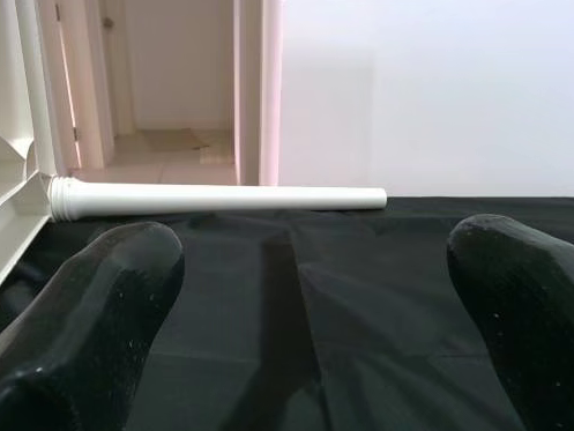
Comparing the point at 297,291 and the point at 338,75, the more distant object is the point at 338,75.
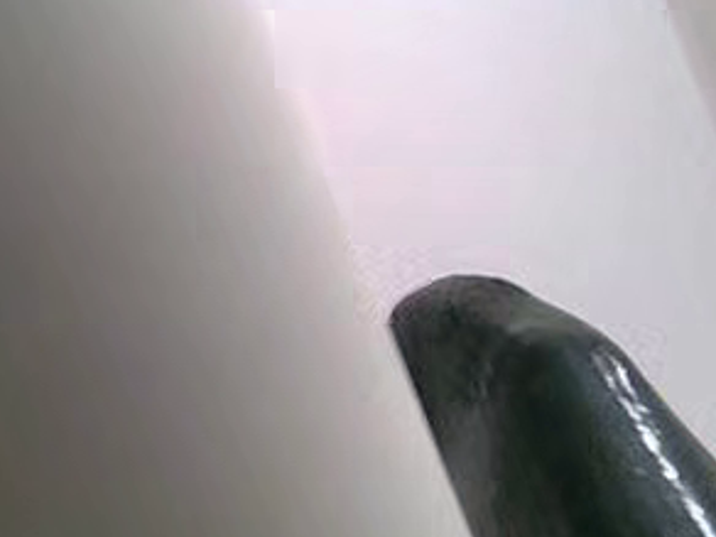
Comparing the point at 582,373 and the point at 13,405, the more distant object is the point at 582,373.
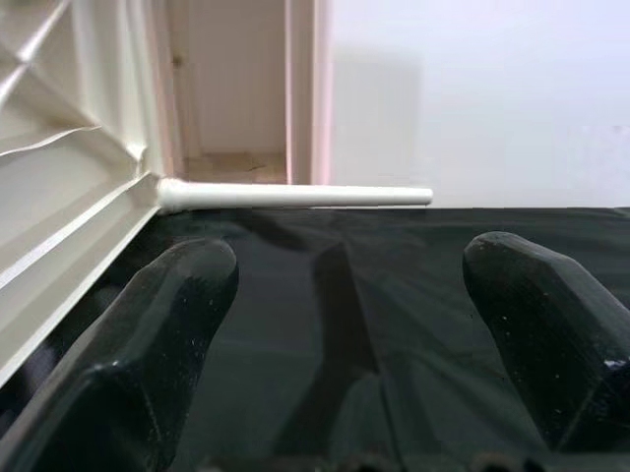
Comparing the point at 301,378 and the point at 141,164, the more distant object is the point at 141,164.
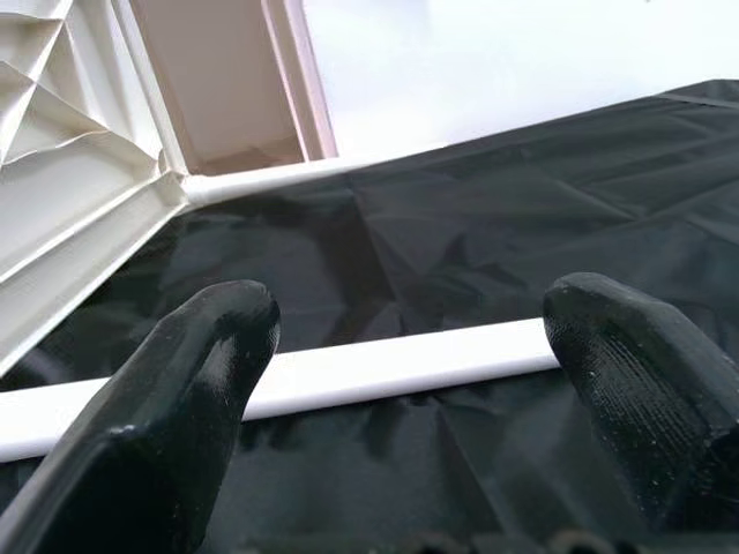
Comparing the point at 672,42 and the leg at pixel 381,365, the more distant object is the point at 672,42.
